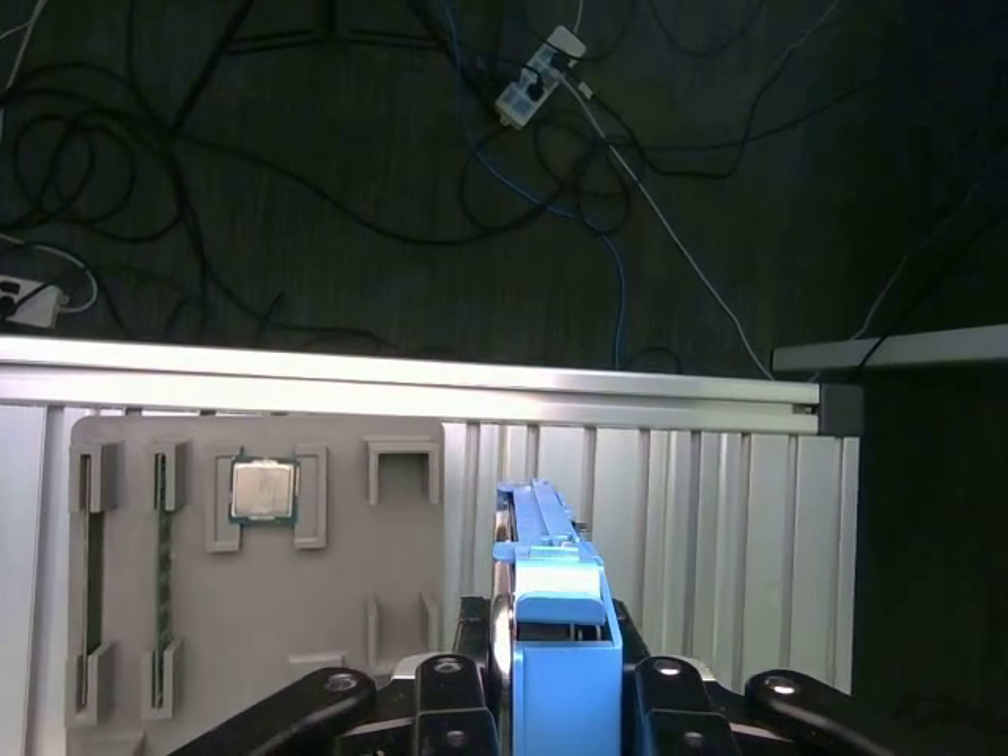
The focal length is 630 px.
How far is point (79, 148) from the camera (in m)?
1.05
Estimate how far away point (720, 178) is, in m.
1.29
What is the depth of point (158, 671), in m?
0.33
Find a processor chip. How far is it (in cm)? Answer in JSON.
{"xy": [263, 484], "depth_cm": 34.8}
